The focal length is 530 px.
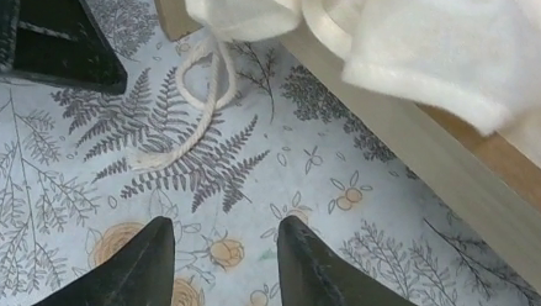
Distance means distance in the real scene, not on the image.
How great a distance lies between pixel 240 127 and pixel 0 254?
163mm

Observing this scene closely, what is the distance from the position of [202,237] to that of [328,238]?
7.1 centimetres

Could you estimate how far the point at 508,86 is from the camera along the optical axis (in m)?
0.177

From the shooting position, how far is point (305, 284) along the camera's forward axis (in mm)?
99

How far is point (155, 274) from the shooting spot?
11.1 centimetres

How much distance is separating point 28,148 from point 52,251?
78 mm

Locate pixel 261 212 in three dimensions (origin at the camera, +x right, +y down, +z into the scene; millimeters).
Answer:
(-6, 35, 309)

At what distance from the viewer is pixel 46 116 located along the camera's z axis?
1.151ft

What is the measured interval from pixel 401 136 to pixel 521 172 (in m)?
0.055

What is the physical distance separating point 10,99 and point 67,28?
132 millimetres

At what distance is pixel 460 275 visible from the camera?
11.34 inches

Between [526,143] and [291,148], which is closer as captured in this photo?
[526,143]

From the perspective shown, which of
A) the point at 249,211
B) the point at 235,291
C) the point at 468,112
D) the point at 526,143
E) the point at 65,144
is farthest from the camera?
the point at 65,144

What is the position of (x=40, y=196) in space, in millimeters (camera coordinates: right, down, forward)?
(-142, 27, 317)

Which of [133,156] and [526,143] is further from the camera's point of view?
[133,156]

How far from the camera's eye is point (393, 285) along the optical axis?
0.285 metres

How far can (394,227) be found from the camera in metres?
0.303

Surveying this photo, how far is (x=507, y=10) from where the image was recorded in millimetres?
181

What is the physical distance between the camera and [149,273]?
0.341ft

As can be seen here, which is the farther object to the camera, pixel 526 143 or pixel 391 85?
pixel 526 143

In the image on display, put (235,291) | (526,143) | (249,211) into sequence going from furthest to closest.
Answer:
1. (249,211)
2. (235,291)
3. (526,143)

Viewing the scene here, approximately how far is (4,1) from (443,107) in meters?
0.182

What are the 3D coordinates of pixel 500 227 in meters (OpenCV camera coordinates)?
(0.086, 0.028, 0.207)
